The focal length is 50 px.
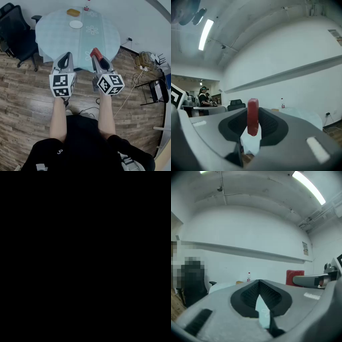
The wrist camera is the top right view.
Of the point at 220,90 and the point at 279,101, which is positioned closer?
the point at 279,101

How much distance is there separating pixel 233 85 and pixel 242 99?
66.5 centimetres

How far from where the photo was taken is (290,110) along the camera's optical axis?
2.460ft

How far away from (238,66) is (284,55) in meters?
1.638

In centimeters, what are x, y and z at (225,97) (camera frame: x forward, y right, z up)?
(261.9, -176.9, -69.6)

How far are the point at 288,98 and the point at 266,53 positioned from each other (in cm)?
120.9

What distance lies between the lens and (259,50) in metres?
1.290

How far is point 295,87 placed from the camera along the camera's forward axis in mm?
904

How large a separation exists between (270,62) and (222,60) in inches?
104.15

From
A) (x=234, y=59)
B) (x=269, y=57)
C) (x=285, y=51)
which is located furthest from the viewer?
(x=234, y=59)

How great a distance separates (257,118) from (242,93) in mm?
1809

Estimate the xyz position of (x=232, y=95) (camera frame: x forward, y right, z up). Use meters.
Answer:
(2.217, -1.123, -0.484)

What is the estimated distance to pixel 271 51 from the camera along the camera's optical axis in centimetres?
107.9

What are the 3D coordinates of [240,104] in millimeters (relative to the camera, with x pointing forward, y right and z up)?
(1433, -476, -572)

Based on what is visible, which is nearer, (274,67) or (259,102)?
(274,67)

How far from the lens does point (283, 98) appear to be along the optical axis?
103.9 centimetres

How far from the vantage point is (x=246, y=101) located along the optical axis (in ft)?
5.481

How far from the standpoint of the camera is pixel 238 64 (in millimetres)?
1840

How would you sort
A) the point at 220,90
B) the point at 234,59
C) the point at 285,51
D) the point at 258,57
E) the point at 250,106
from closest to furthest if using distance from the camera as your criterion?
the point at 250,106 → the point at 285,51 → the point at 258,57 → the point at 234,59 → the point at 220,90

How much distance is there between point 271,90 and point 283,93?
0.285 meters

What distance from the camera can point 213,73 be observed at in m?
2.374

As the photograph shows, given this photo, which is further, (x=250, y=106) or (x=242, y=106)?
(x=242, y=106)

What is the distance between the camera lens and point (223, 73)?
2743 mm
